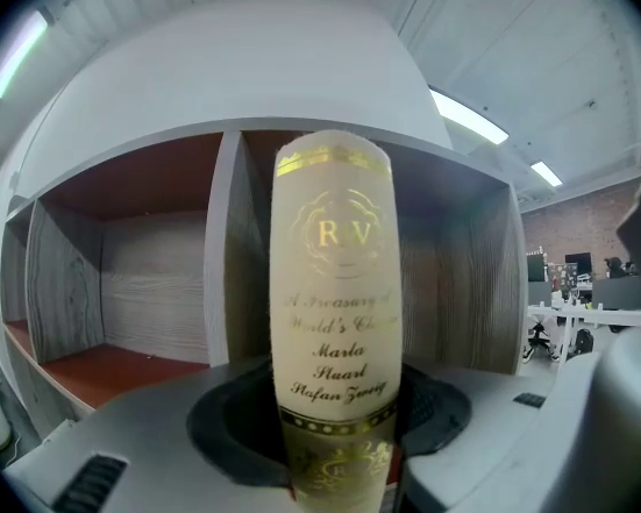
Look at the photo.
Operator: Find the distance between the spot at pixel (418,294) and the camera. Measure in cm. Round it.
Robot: Roughly 23 cm from the viewpoint.
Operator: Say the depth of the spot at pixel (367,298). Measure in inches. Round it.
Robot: That's 2 in.
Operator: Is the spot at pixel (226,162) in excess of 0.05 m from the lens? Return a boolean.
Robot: True
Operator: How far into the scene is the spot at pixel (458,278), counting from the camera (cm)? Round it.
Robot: Maybe 19 cm.
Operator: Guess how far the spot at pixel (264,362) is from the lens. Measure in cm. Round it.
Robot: Somewhere near 7 cm.
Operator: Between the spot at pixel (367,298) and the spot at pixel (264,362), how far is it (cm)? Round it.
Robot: Just about 6 cm.
